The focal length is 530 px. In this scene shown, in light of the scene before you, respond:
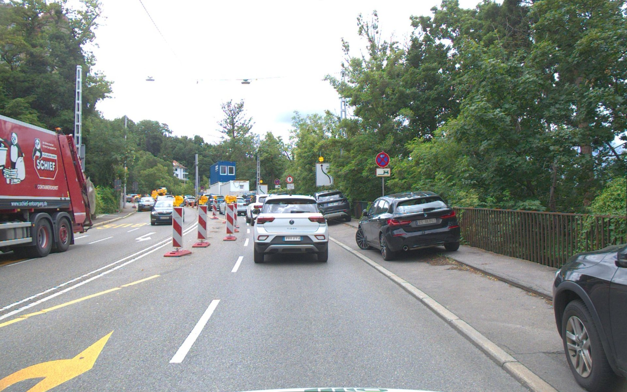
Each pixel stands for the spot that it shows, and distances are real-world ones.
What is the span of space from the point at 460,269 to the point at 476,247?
107 inches

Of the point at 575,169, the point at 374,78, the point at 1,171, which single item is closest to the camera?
the point at 1,171

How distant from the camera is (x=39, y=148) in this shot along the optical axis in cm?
1457

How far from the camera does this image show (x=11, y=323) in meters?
6.59

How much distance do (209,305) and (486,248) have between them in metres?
7.26

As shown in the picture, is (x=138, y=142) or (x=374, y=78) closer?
(x=374, y=78)

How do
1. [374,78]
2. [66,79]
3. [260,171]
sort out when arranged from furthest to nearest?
[260,171], [66,79], [374,78]

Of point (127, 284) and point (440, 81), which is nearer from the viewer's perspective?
point (127, 284)

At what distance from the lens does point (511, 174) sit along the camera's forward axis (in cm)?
1517

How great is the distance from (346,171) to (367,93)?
15.4 ft

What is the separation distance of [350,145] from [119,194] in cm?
2772

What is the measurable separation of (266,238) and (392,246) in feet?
9.25

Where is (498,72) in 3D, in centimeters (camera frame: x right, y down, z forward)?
(551, -352, 1618)

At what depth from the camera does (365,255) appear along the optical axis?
13428mm

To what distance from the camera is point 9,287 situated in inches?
374

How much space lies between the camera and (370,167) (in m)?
26.6

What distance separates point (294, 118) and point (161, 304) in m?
45.4

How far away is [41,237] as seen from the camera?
14.5 metres

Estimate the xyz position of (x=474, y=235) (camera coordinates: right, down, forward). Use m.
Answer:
(3.97, 1.03, 13.46)

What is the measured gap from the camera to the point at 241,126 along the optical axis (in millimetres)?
76972

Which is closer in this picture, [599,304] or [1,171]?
[599,304]

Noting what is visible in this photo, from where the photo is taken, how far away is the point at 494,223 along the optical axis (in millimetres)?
12146

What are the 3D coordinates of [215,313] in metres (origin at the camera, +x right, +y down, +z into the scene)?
(-1.37, 1.53, 7.00)
